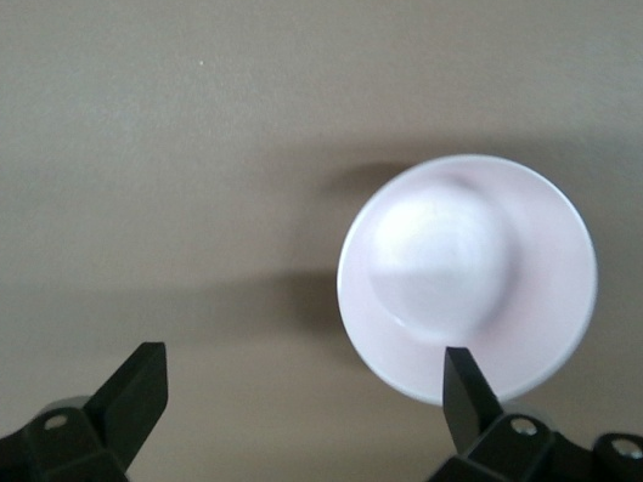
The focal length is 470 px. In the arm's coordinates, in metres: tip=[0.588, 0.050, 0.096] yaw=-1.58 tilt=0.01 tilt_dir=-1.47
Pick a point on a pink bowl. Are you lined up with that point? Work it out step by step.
Pink bowl: pixel (468, 277)
Going straight down, the gripper lands at: (315, 293)
Offset right in the image: about 0.083 m
Offset up in the image: about 0.008 m
Image right, in the arm's axes = (cos(yaw), sin(yaw)) = (cos(-1.58), sin(-1.58)) = (-0.009, -1.000)
Image up, in the arm's axes = (-sin(yaw), cos(yaw)) = (1.000, -0.009)
Move = offset right * image right + offset up * image up = 0.083 * (-0.009, -1.000) + 0.008 * (1.000, -0.009) = (0.007, -0.083) m
Goal = tip + move = (0.588, 0.050) + (0.007, -0.083) = (0.595, -0.033) m
Distance to move = sqrt(0.007^2 + (-0.083)^2) = 0.083 m
Lined up (within 0.02 m)? 0.083 >= 0.02, so no
